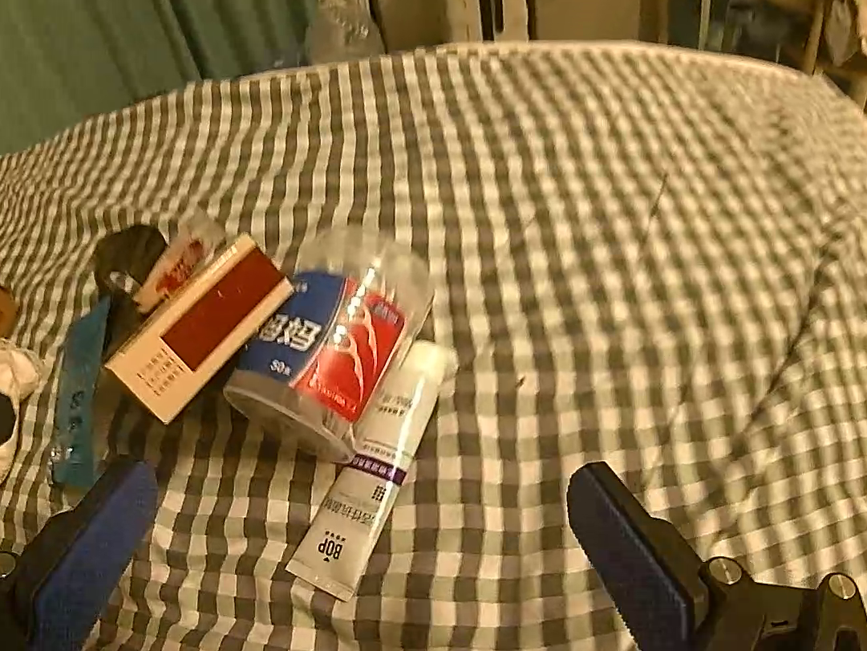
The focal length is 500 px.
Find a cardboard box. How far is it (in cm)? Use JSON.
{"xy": [237, 291], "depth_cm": 17.9}
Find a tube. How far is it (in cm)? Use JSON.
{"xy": [331, 556], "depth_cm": 18.0}
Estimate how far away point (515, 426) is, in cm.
20.1
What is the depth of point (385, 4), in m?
1.668
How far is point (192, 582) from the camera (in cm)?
18.6
